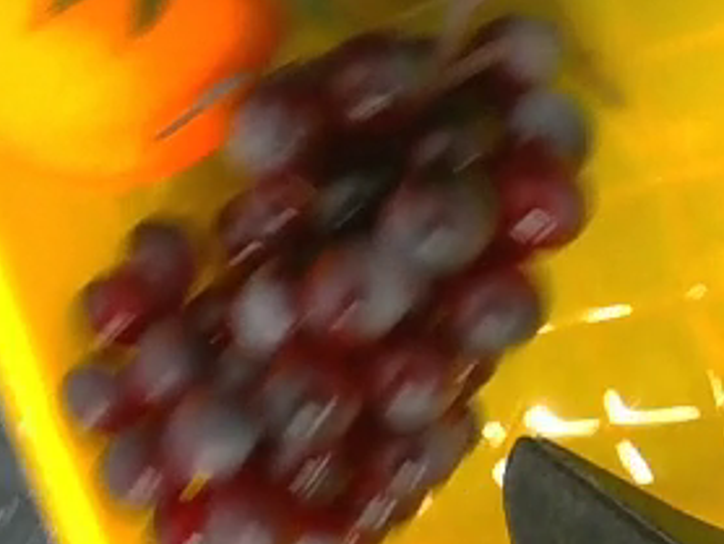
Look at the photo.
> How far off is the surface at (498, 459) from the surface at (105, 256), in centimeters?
approximately 11.4cm
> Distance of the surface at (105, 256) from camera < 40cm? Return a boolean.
true
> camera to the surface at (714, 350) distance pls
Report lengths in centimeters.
approximately 24.3cm
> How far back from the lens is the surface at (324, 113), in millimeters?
approximately 206mm
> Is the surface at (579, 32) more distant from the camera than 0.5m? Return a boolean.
false
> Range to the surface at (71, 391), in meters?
approximately 0.235m
